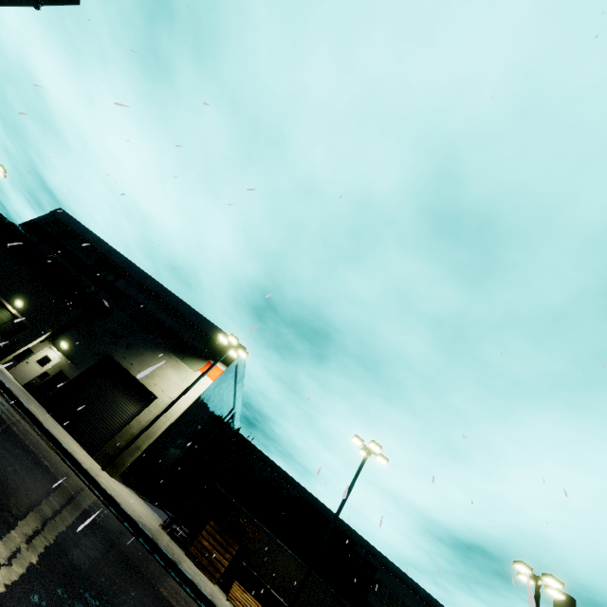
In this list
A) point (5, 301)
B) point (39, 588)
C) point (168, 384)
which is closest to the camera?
point (39, 588)

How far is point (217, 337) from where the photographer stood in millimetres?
23453

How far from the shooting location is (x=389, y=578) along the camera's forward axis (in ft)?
112

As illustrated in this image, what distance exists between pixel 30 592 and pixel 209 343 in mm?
19964

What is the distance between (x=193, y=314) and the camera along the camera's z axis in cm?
2428

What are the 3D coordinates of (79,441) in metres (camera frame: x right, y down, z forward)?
(-13.33, 8.20, 18.03)

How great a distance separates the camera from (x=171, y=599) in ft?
26.5

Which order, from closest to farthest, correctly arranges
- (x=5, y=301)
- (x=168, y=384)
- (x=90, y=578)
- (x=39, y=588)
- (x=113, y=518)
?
(x=39, y=588)
(x=90, y=578)
(x=113, y=518)
(x=168, y=384)
(x=5, y=301)

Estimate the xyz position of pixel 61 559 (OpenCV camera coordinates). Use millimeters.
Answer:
(-3992, 4211, 5000)

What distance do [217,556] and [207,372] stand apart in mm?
9589

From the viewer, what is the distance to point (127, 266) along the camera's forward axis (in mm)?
25969

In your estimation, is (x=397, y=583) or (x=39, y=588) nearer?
(x=39, y=588)

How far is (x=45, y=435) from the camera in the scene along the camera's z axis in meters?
12.3

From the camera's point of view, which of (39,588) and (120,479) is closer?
(39,588)

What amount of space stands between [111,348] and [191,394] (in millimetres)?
6804

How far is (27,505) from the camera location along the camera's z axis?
223 inches

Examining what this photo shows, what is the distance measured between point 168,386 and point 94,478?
9.10m

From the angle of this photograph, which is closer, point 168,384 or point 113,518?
point 113,518

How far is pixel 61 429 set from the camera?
16.2 m

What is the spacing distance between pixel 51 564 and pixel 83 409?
17863mm

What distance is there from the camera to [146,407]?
19.6 meters

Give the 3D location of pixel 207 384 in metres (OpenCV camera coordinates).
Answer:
(-6.69, 5.63, 21.08)

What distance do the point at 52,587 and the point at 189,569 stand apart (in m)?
10.5
